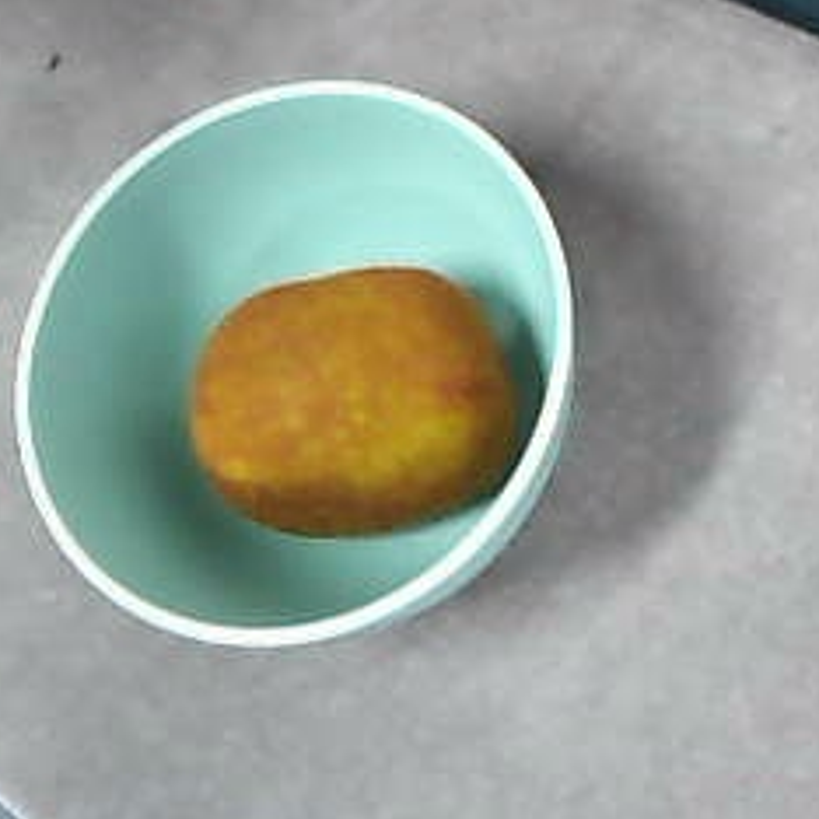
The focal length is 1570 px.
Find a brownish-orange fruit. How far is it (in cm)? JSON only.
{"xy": [348, 397], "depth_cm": 32.4}
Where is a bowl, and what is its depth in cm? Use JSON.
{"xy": [288, 183], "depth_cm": 36.7}
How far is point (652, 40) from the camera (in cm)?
38.3
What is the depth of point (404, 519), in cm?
33.5
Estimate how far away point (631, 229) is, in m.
0.37
